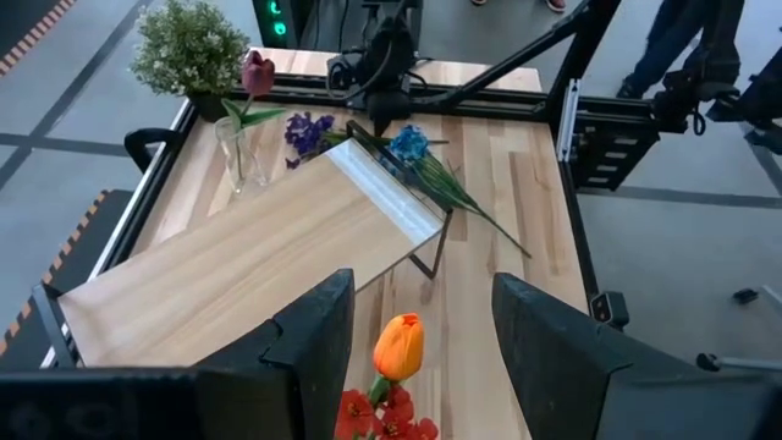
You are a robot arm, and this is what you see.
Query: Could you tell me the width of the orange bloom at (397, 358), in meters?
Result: My estimate is 0.03 m.
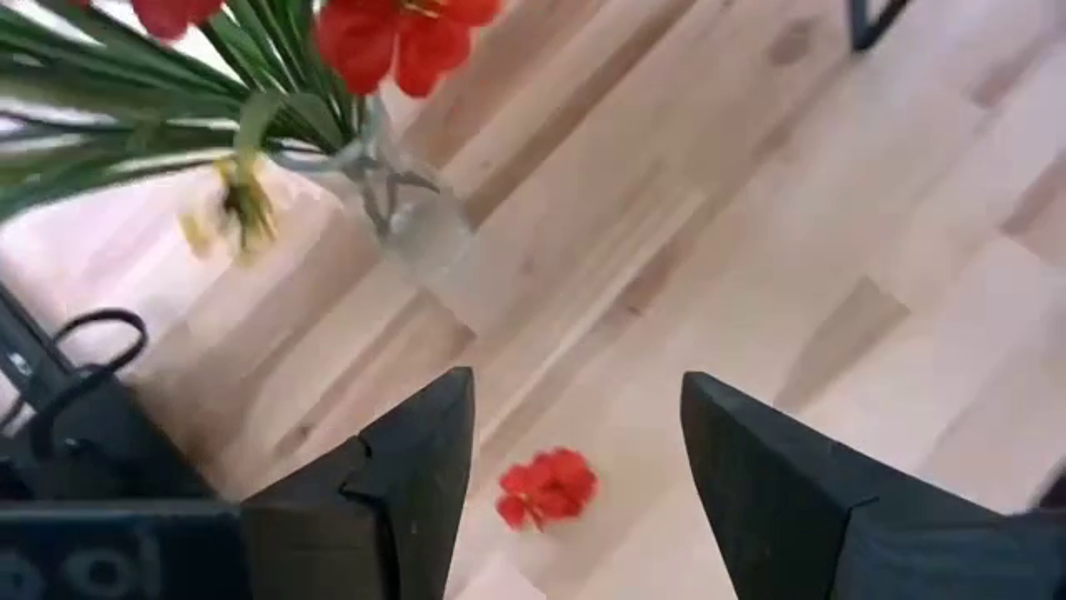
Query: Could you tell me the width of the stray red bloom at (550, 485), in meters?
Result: My estimate is 0.03 m.
